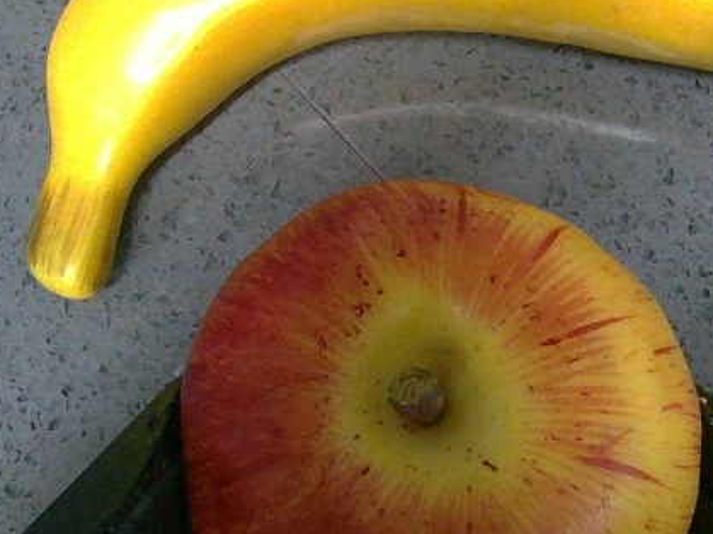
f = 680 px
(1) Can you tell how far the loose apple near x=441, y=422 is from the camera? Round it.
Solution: about 8 cm
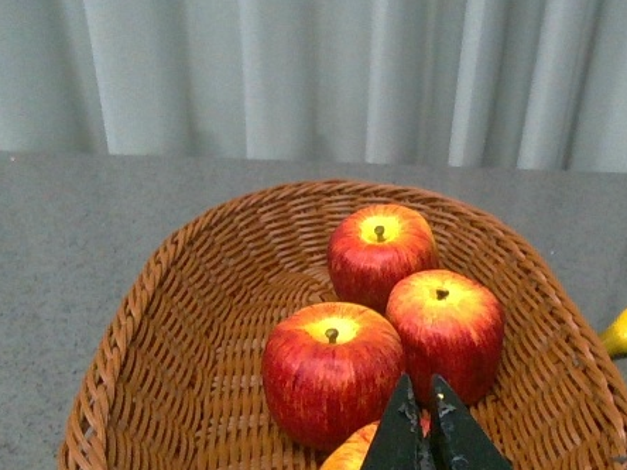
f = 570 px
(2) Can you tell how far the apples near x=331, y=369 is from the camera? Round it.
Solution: about 24 cm
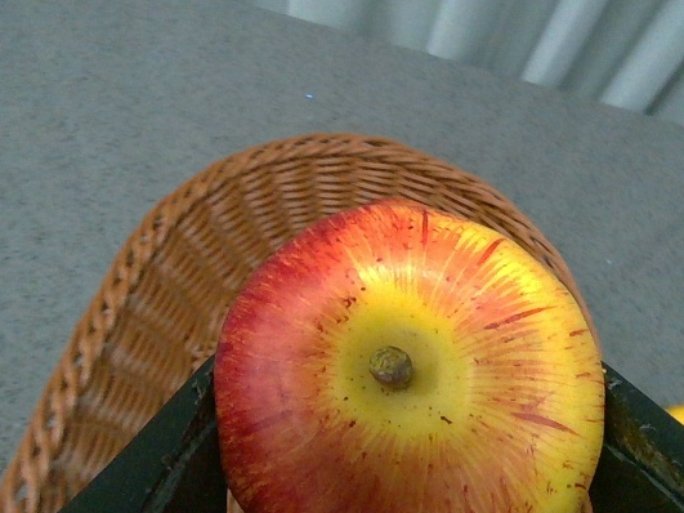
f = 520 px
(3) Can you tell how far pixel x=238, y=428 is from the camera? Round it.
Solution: about 8 cm
